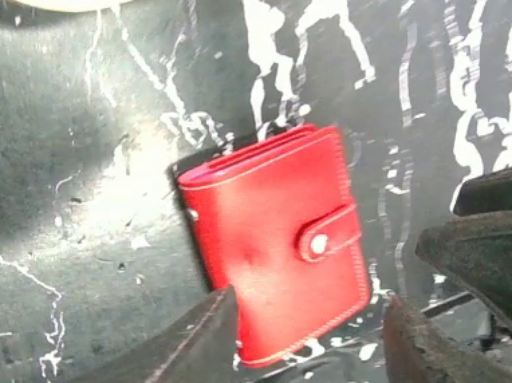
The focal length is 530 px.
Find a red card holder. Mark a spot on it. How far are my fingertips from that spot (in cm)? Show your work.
Where the fingertips would meet: pixel (308, 305), depth: about 14.9 cm
Red card holder: pixel (272, 208), depth: about 23.6 cm
Ahead = object depth - fingertip depth = 23.6 - 14.9 = 8.7 cm
Right of the fingertips: about -1.7 cm
Down from the fingertips: about -3.2 cm
Distance = sqrt(ahead^2 + right^2 + down^2) = sqrt(8.7^2 + (-1.7)^2 + (-3.2)^2) = 9.4 cm
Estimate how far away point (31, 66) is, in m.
0.18
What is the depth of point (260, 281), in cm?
24.7
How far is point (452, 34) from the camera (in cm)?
29.3
